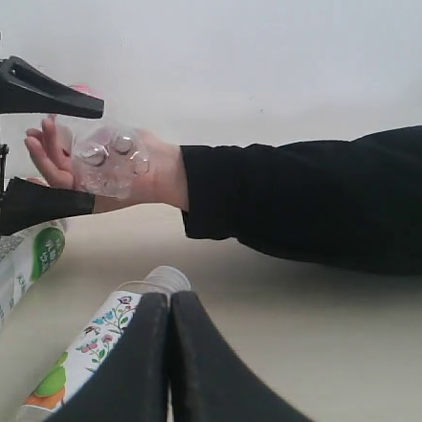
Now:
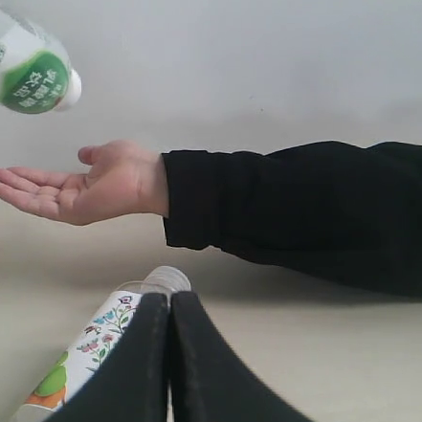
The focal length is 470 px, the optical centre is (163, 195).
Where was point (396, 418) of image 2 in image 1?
[399, 419]
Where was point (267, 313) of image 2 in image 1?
[268, 312]
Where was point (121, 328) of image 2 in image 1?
[120, 329]
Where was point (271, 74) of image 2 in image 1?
[271, 71]
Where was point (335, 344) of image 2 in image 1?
[336, 343]
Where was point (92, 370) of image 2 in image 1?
[91, 371]
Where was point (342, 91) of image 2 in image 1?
[342, 89]
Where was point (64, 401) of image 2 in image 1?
[63, 402]
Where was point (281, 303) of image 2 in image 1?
[282, 303]
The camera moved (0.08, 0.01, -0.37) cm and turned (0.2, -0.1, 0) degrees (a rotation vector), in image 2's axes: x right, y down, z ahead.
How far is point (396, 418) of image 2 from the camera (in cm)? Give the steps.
Same point in image 1: (399, 419)
Lens distortion: small
Corrected for the turn = (399, 419) rotated by (-0.2, 0.1, 0) degrees = (400, 421)
Shift in x = 400 - 396 = 4 px, too small to triangulate
Depth ≈ 32.8 cm
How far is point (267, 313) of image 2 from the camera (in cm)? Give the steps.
Same point in image 1: (268, 312)
Lens distortion: small
Corrected for the turn = (268, 312) rotated by (-0.2, 0.1, 0) degrees = (269, 314)
Shift in x = 269 - 267 = 2 px, too small to triangulate
Depth ≈ 42.9 cm
